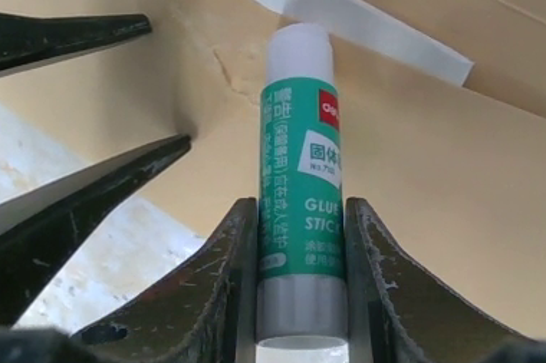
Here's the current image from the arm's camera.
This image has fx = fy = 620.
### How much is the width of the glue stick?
1.8 centimeters

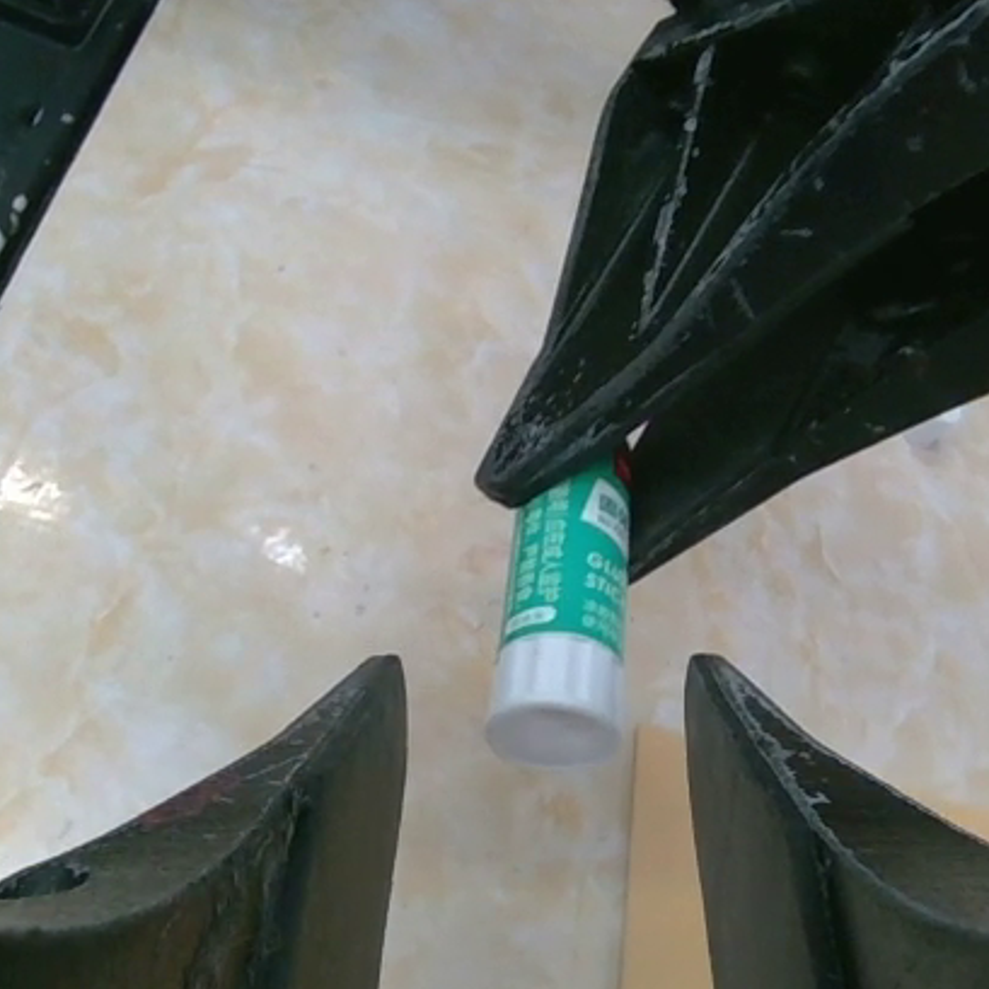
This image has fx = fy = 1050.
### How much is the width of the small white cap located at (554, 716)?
1.8 centimeters

